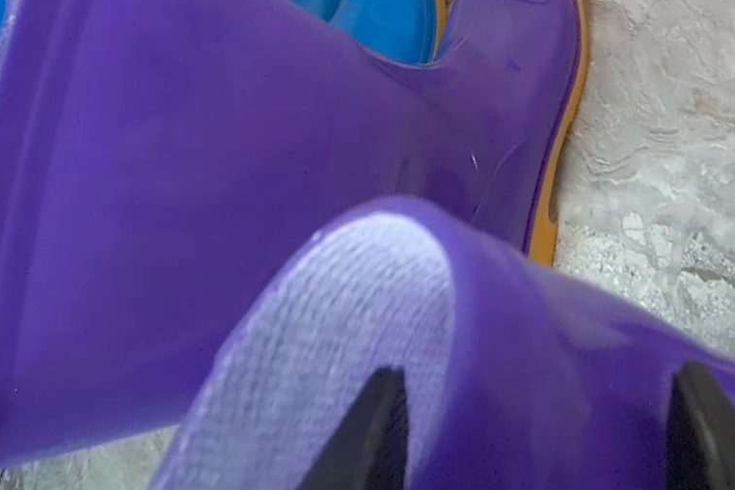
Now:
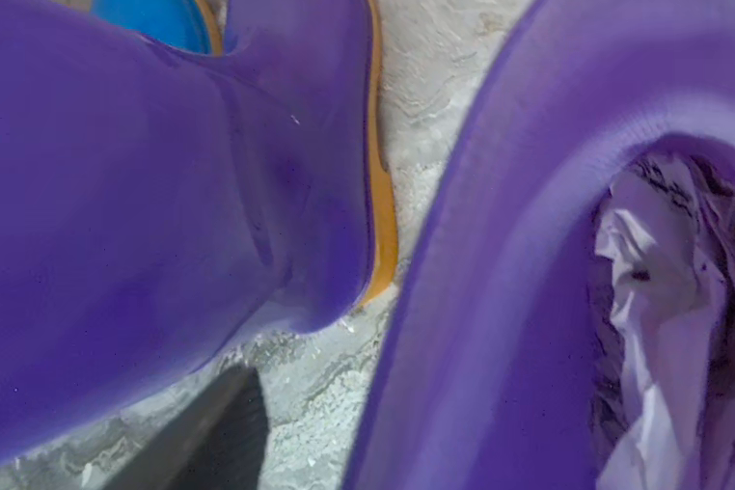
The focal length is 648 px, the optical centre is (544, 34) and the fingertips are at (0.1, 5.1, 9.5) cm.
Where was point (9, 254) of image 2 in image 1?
[157, 246]
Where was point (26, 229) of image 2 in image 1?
[180, 223]
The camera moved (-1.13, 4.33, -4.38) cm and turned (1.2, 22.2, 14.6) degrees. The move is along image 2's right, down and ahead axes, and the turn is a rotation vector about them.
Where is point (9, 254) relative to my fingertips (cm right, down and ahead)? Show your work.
In image 1: (157, 246)
Lens distortion: small
Corrected for the turn = (157, 246) rotated by (-1.2, -22.2, -14.6) degrees = (-207, 517)
Parallax in y = 517 - 254 = 263 px
Pixels from centre = 517 - 34 = 483 px
Depth = (focal length · move down - pixels from centre · move ahead) / parallax = (648 · 4.33 - 483 · (-4.38)) / 263 = (2805.84 - (-2115.54)) / 263 = 4921.38 / 263 = 18.7 cm
Right of the camera ≈ -15.4 cm
Down from the camera ≈ 5.9 cm
From the fingertips = (right, down, depth) - fingertips = (-15.4, 5.9, 18.7) - (0.1, 5.1, 9.5) = (-15.5, 0.8, 9.2) cm
Between the fingers? no
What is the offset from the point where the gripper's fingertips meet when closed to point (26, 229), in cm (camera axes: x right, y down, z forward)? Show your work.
In image 1: (180, 223)
Lens distortion: small
Corrected for the turn = (180, 223) rotated by (-1.2, -22.2, -14.6) degrees = (-174, 470)
Parallax in y = 470 - 229 = 241 px
Pixels from centre = 470 - 34 = 436 px
Depth = (focal length · move down - pixels from centre · move ahead) / parallax = (648 · 4.33 - 436 · (-4.38)) / 241 = (2805.84 - (-1909.68)) / 241 = 4715.52 / 241 = 19.6 cm
Right of the camera ≈ -15.7 cm
Down from the camera ≈ 5.5 cm
From the fingertips = (right, down, depth) - fingertips = (-15.7, 5.5, 19.6) - (0.1, 5.1, 9.5) = (-15.8, 0.4, 10.1) cm
Between the fingers? no
